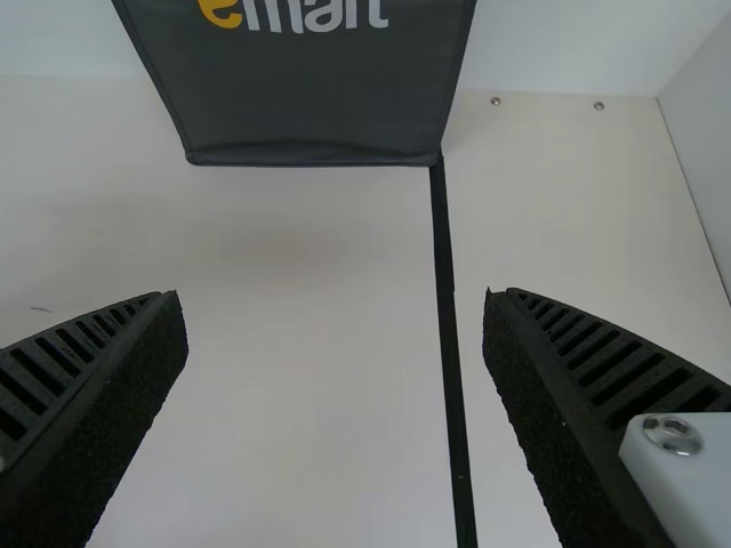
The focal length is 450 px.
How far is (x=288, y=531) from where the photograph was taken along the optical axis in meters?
0.37

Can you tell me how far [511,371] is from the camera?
9.6 centimetres

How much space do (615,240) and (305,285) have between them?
353 mm

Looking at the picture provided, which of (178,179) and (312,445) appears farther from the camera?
(178,179)

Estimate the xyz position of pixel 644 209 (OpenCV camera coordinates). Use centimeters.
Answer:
(33.1, -7.6, 52.9)

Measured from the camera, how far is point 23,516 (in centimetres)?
6.3

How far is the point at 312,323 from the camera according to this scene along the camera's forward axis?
0.45 meters

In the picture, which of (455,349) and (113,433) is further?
(455,349)

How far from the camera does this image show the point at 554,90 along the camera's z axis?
601 millimetres

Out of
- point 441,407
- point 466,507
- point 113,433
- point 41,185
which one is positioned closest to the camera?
point 113,433

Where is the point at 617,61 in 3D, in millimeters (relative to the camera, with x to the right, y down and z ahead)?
(316, -268, 559)

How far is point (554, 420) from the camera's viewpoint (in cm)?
7.6

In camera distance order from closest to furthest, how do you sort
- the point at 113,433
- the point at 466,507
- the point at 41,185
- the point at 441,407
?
the point at 113,433 < the point at 466,507 < the point at 441,407 < the point at 41,185

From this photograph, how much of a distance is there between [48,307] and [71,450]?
0.46 meters

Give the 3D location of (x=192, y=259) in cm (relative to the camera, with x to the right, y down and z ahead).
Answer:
(-18.4, -1.5, 47.3)

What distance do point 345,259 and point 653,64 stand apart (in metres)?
0.47

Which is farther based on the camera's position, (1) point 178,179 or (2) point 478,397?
(1) point 178,179

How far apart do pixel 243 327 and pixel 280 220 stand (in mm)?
126

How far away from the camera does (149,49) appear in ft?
1.26

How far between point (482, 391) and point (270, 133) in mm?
344

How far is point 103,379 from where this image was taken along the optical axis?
0.08 metres

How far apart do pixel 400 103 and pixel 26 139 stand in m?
0.45

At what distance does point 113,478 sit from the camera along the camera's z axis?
0.266 ft
